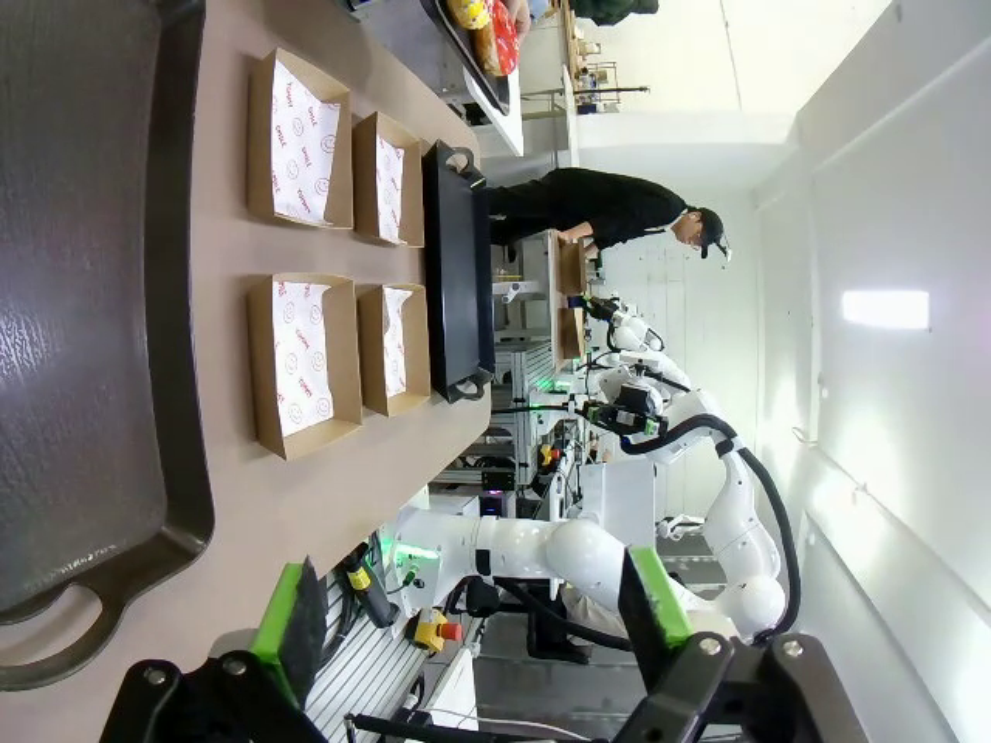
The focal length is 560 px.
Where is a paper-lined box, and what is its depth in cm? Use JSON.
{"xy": [301, 313], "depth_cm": 48.6}
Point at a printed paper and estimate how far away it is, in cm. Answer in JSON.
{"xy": [304, 123], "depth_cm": 46.8}
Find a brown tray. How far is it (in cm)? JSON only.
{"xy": [104, 483], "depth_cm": 26.9}
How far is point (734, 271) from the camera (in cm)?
422.2
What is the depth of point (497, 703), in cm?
367.6
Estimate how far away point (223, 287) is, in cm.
38.6
